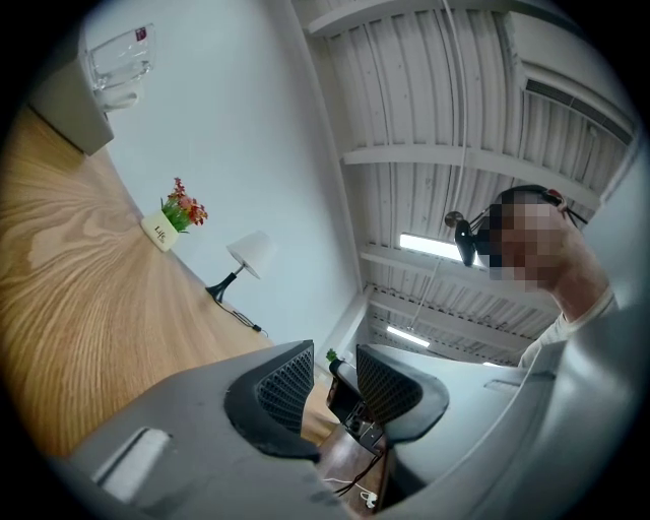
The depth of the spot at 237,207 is 42.5 inches.
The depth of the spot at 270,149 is 44.3 inches.
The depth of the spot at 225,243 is 42.7 inches.
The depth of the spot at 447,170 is 53.1 inches.
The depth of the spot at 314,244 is 75.5 inches.
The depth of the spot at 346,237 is 98.0 inches.
